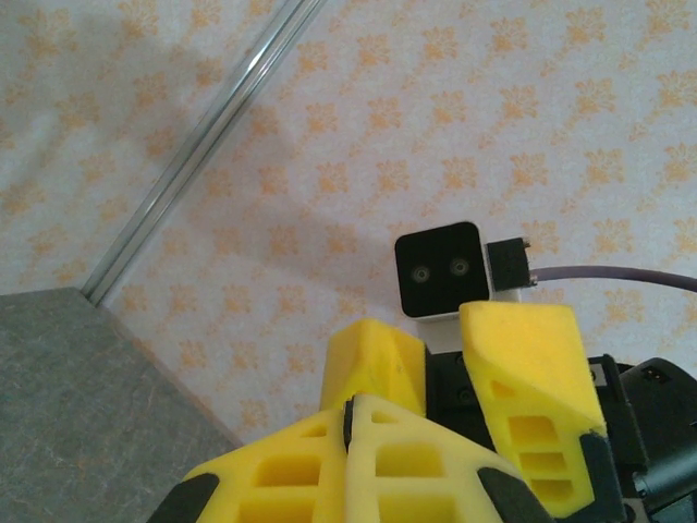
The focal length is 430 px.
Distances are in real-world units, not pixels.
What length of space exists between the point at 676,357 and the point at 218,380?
26.73 inches

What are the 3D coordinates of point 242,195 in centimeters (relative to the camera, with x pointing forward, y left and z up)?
(70.5, 16.6, 11.0)

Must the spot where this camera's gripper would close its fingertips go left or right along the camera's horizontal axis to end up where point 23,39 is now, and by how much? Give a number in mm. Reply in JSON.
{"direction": "left", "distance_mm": 298}

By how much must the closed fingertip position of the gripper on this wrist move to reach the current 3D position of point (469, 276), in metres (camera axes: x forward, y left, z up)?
(0.100, -0.056, 0.029)

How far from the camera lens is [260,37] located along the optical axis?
0.652 m

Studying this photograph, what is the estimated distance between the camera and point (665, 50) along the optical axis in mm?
558

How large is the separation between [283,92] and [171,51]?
0.188 m

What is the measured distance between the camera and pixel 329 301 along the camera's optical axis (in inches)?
26.55

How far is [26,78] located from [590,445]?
540 mm

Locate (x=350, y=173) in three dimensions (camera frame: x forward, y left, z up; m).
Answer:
(0.665, -0.011, 0.137)

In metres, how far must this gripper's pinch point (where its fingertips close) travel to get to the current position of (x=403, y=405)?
0.051

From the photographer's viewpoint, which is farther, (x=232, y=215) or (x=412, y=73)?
(x=232, y=215)

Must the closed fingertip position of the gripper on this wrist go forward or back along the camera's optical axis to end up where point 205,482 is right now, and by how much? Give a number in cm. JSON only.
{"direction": "back", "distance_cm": 3.1}

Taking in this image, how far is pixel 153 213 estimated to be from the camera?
714mm

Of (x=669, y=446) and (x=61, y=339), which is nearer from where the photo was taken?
(x=669, y=446)

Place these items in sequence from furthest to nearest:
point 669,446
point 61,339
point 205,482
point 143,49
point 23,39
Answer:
point 61,339 → point 143,49 → point 23,39 → point 669,446 → point 205,482

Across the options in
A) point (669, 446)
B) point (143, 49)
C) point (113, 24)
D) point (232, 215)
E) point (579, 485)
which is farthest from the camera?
point (232, 215)

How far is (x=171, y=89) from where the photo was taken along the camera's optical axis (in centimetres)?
58.7

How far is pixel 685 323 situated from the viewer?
22.42 inches

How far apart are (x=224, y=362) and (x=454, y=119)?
0.528m

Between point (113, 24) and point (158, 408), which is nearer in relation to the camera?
point (113, 24)

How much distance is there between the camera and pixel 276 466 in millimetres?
72

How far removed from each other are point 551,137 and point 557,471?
58.4 cm

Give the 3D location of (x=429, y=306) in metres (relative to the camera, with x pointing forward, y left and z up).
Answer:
(0.197, -0.040, -0.020)

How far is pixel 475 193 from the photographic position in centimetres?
62.1

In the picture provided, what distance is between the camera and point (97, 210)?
0.632 m

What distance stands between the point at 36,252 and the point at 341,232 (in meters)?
0.430
